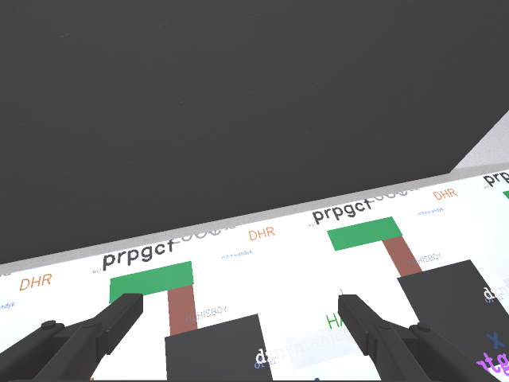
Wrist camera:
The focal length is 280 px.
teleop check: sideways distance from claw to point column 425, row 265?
Right 0.162 m
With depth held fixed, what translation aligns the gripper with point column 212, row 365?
Left 0.023 m, down 0.077 m
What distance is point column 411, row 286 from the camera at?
0.243 m
